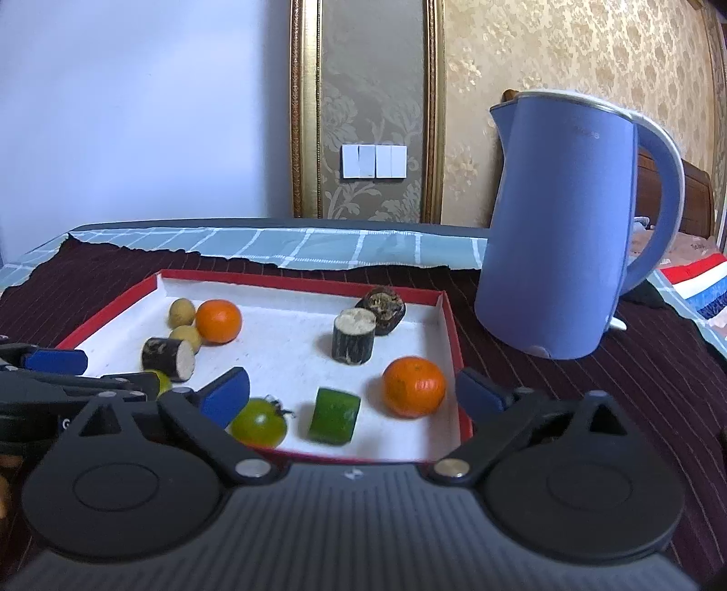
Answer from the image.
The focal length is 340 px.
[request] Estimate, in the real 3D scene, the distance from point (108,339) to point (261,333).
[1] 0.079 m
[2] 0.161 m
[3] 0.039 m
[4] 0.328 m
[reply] 2
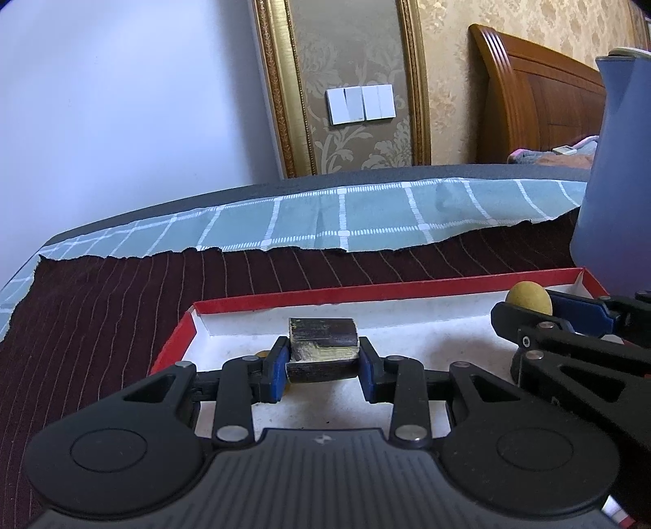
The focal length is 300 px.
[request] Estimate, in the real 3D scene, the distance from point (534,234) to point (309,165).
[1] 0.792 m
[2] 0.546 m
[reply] 2
